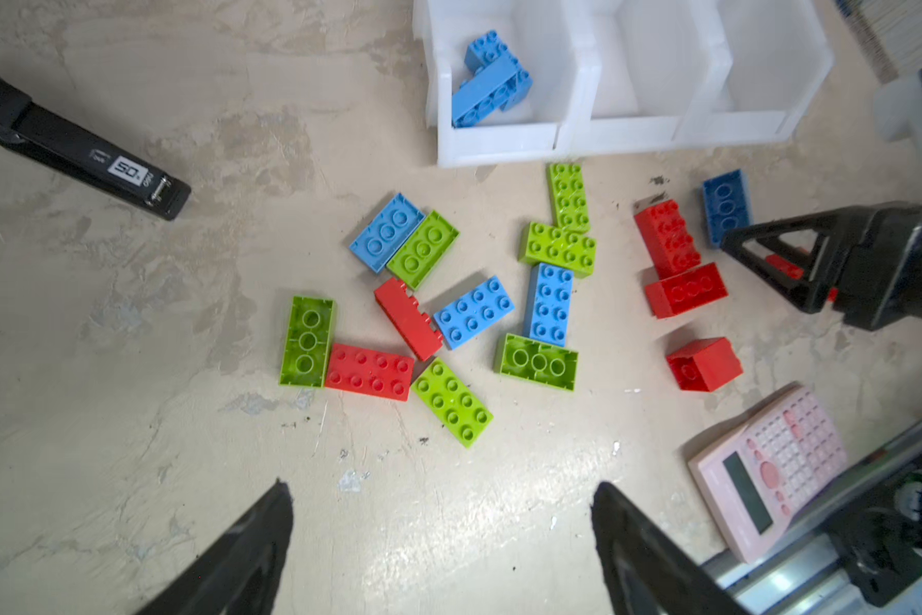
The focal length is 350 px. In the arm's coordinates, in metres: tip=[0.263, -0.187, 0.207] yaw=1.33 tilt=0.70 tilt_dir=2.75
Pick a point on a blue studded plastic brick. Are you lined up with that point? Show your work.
Blue studded plastic brick: at (483, 306)
Spot straight below the gripper: (408, 422)
Error right in the image ≈ 0.060 m
Error up in the image ≈ 0.087 m
Image right, in the arm's axes = (cos(yaw), sin(yaw)) = (cos(1.33), sin(1.33)) = (0.238, 0.971)
Image up, in the arm's axes = (-sin(yaw), cos(yaw)) = (-0.971, 0.238)
Move = error right * image right + error up * image up = 0.060 * (0.238, 0.971) + 0.087 * (-0.971, 0.238) = (-0.070, 0.079) m
Target = tip + move = (0.263, -0.187) + (-0.070, 0.079) = (0.193, -0.108) m
Distance to move = sqrt((-0.070)^2 + 0.079^2) = 0.106 m
Lined up (within 0.02 m)? 0.106 >= 0.02, so no
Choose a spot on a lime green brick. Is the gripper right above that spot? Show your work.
Lime green brick: at (438, 385)
Spot straight below the gripper: (408, 422)
Error right in the image ≈ 0.022 m
Error up in the image ≈ 0.026 m
Image right, in the arm's axes = (cos(yaw), sin(yaw)) = (cos(1.33), sin(1.33)) = (0.238, 0.971)
Image up, in the arm's axes = (-sin(yaw), cos(yaw)) = (-0.971, 0.238)
Move = error right * image right + error up * image up = 0.022 * (0.238, 0.971) + 0.026 * (-0.971, 0.238) = (-0.020, 0.028) m
Target = tip + move = (0.263, -0.187) + (-0.020, 0.028) = (0.243, -0.159) m
Distance to move = sqrt((-0.020)^2 + 0.028^2) = 0.034 m
Lined up (within 0.02 m)? 0.034 >= 0.02, so no
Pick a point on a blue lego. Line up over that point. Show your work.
Blue lego: at (724, 190)
Spot straight below the gripper: (408, 422)
Error right in the image ≈ 0.308 m
Error up in the image ≈ 0.200 m
Image right, in the arm's axes = (cos(yaw), sin(yaw)) = (cos(1.33), sin(1.33)) = (0.238, 0.971)
Image up, in the arm's axes = (-sin(yaw), cos(yaw)) = (-0.971, 0.238)
Move = error right * image right + error up * image up = 0.308 * (0.238, 0.971) + 0.200 * (-0.971, 0.238) = (-0.121, 0.347) m
Target = tip + move = (0.263, -0.187) + (-0.121, 0.347) = (0.142, 0.160) m
Distance to move = sqrt((-0.121)^2 + 0.347^2) = 0.367 m
Lined up already (within 0.02 m)? 0.367 >= 0.02, so no
